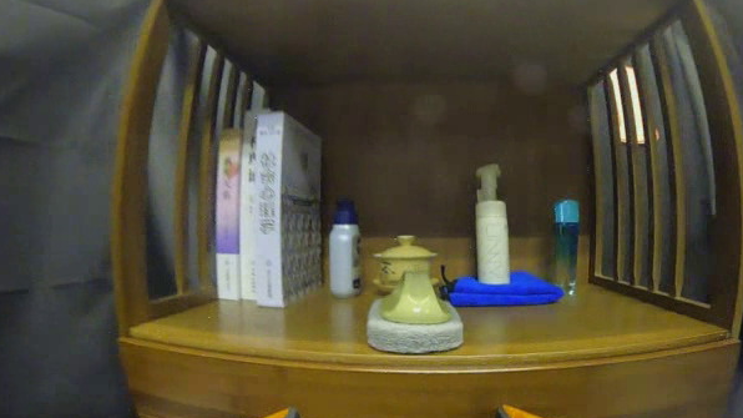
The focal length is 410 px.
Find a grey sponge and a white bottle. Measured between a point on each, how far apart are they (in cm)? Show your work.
Grey sponge: pixel (395, 338), depth ≈ 28.8 cm
White bottle: pixel (345, 226), depth ≈ 50.8 cm
Gap in the image plane ≈ 12.0 cm
Depth gap = 50.8 − 28.8 = 22.0 cm
Total distance = √(gap in the image plane² + depth gap²) = √(12.0² + 22.0²) = 25.1 cm
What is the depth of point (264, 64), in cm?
50.9
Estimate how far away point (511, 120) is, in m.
0.614
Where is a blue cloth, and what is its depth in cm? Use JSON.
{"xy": [529, 291], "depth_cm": 45.5}
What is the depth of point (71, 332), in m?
0.672
